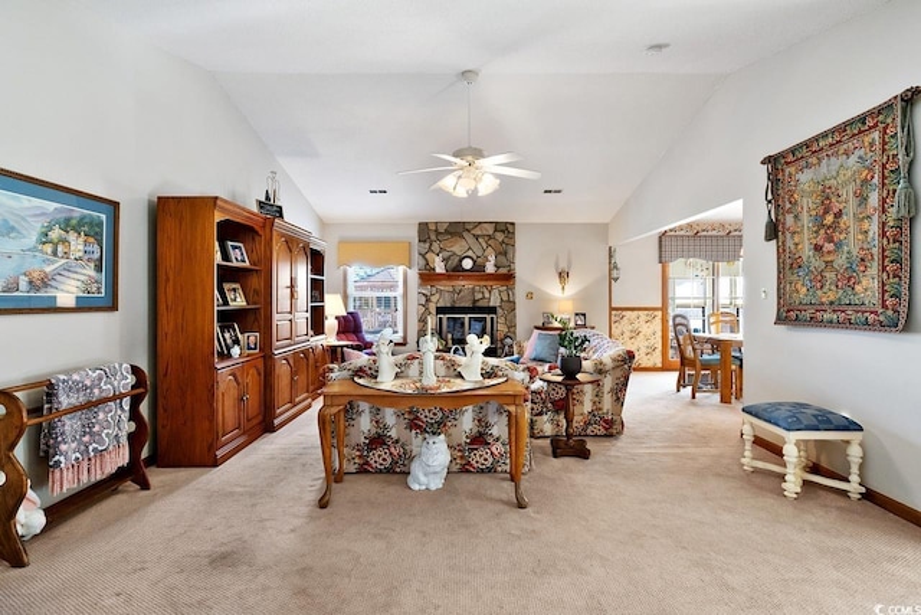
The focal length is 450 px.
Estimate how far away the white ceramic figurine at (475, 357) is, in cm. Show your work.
Endpoints: (476, 335), (469, 381)
True size ≈ 30.5 cm
Size in pixels = √((476 - 469)² + (381 - 335)²) = 47 px
Distance from the camera = focal length · true size / size in pixels = 450 · 30.5 / 47 = 292.0 cm
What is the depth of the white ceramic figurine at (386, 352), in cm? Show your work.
Endpoints: (384, 328), (386, 382)
True size ≈ 35.1 cm
Size in pixels = √((386 - 384)² + (382 - 328)²) = 54 px
Distance from the camera = focal length · true size / size in pixels = 450 · 35.1 / 54 = 292.5 cm
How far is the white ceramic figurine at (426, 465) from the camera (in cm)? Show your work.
Endpoints: (436, 434), (423, 490)
True size ≈ 37.4 cm
Size in pixels = √((436 - 423)² + (490 - 434)²) = 57 px
Distance from the camera = focal length · true size / size in pixels = 450 · 37.4 / 57 = 295.3 cm
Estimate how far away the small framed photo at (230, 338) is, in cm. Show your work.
Endpoints: (228, 322), (228, 356)
True size ≈ 29.5 cm
Size in pixels = 356 - 322 = 34 px
Distance from the camera = focal length · true size / size in pixels = 450 · 29.5 / 34 = 390.4 cm
